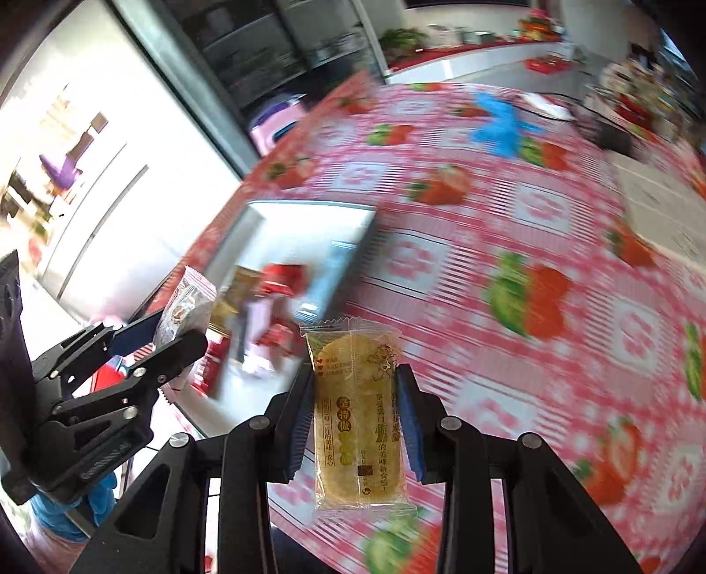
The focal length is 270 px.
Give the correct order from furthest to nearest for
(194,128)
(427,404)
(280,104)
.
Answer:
(280,104) → (194,128) → (427,404)

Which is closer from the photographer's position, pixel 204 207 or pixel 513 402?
pixel 513 402

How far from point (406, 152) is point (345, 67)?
1467 millimetres

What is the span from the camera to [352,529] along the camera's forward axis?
0.168 m

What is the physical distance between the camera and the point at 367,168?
36.8 cm

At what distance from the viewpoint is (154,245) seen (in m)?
1.192

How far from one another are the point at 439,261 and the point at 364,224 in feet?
0.273

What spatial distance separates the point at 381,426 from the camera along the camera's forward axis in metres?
0.104

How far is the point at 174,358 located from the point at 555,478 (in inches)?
7.00

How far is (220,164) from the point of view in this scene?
3.371 feet

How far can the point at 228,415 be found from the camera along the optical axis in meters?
0.254

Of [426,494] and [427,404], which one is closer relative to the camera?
[427,404]

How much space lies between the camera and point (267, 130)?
100.1cm

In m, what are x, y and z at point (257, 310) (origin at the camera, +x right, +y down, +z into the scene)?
(-0.106, 0.009, 0.283)

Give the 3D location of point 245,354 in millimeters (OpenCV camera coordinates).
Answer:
(-117, 56, 272)

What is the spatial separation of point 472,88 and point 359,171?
365 mm

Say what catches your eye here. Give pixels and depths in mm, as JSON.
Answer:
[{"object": "box", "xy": [308, 225], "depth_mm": 338}, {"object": "yellow cracker packet", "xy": [357, 419], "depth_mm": 106}, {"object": "pink checked strawberry cloth", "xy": [529, 220], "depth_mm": 243}]

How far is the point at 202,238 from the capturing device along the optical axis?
34.7cm
